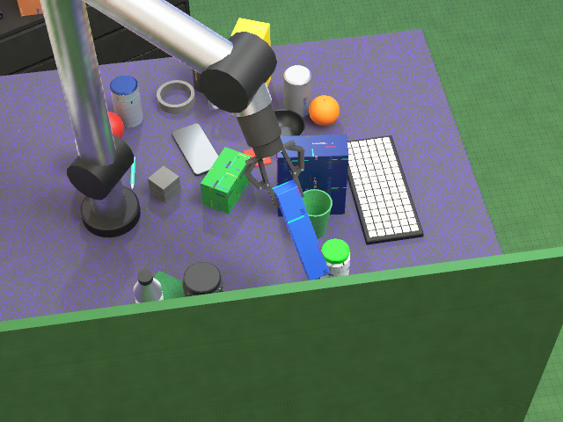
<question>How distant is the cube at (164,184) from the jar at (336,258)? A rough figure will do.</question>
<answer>approximately 0.5 m</answer>
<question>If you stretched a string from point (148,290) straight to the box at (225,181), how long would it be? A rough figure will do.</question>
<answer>approximately 0.4 m</answer>
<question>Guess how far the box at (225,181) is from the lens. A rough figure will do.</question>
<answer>approximately 2.3 m</answer>
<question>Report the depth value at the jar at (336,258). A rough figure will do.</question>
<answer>approximately 2.1 m</answer>
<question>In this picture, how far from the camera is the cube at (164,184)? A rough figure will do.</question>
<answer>approximately 2.3 m</answer>
